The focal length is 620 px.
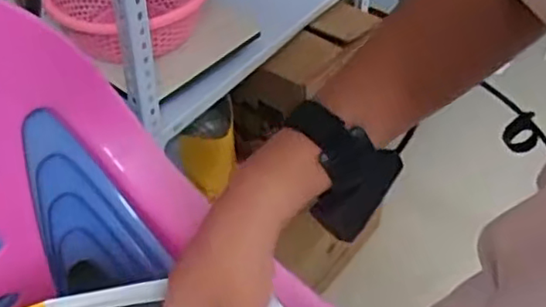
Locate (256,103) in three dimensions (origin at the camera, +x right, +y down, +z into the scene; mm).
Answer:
(-39, -100, 1218)

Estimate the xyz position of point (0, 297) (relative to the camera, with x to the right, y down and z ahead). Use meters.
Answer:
(-0.302, 0.160, 0.660)

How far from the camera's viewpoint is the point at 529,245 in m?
0.362

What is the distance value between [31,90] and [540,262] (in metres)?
0.471

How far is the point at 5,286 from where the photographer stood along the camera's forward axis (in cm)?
66.0

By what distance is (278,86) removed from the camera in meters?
1.223

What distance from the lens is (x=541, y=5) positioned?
39.3 centimetres

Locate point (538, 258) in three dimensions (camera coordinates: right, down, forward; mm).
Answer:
(127, 49, 350)

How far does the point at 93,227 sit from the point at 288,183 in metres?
0.434

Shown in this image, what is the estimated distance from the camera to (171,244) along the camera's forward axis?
71.0 centimetres

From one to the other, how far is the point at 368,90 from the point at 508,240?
0.122 m

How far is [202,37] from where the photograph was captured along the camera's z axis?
109.0cm

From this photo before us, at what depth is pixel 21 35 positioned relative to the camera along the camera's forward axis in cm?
58.1

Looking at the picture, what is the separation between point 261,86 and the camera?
1.208 metres

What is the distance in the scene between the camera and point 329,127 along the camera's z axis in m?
0.419
